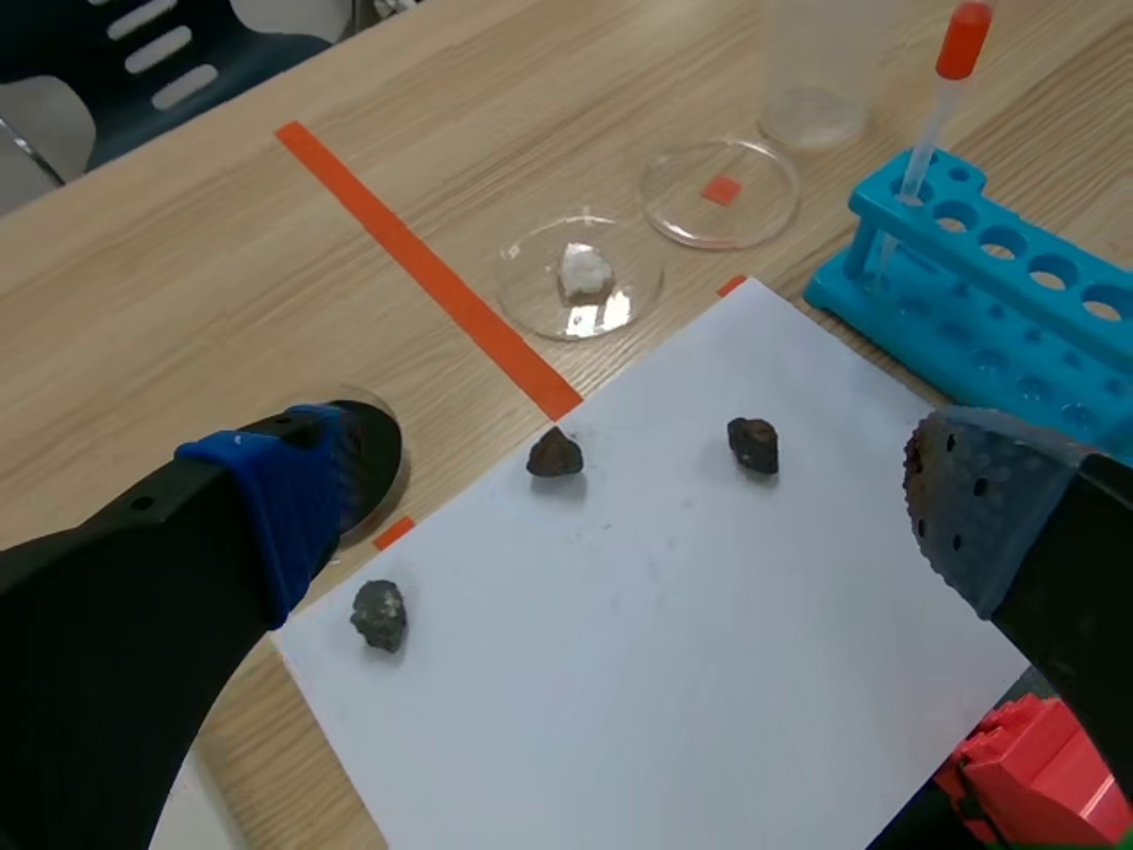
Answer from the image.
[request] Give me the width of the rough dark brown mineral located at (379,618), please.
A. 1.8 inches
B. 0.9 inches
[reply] B
